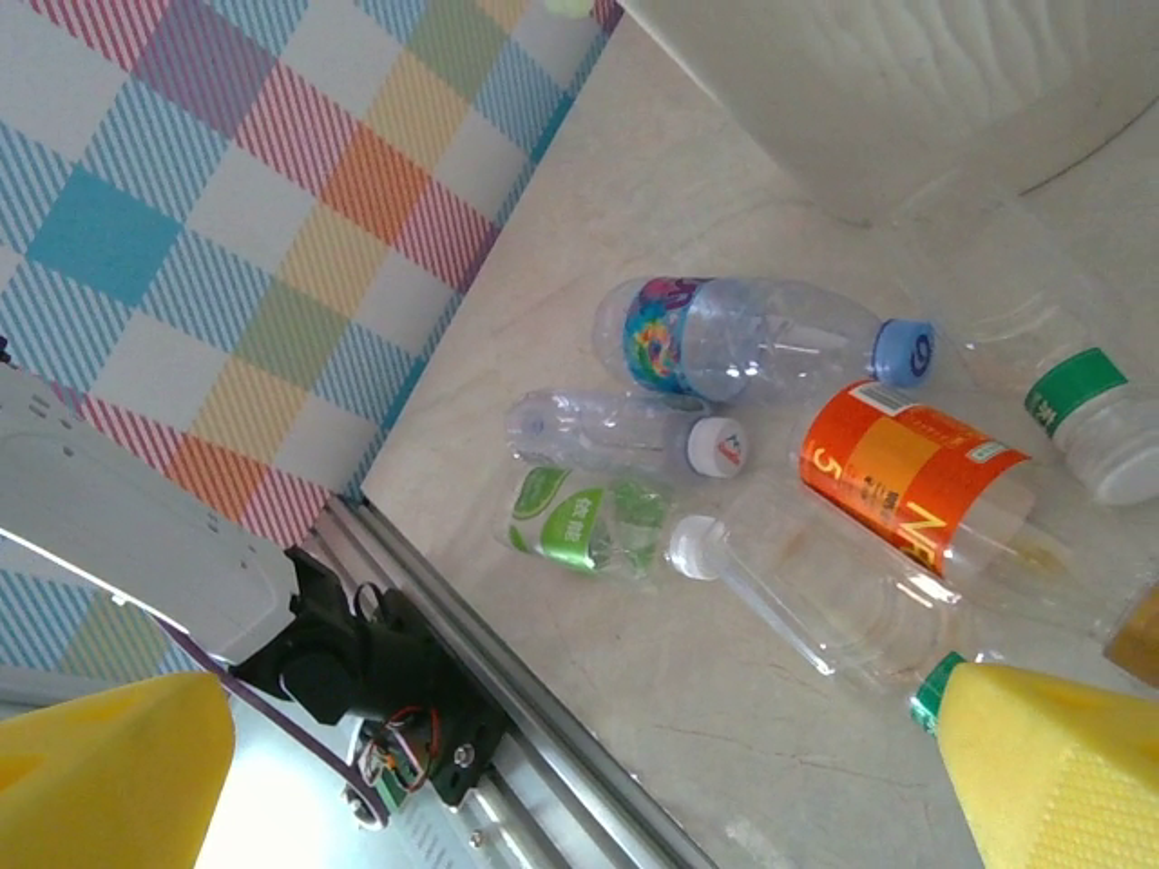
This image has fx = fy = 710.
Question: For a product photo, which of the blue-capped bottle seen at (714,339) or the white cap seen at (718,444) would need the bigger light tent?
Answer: The blue-capped bottle

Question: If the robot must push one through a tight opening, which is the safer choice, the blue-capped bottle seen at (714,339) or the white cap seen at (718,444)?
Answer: The white cap

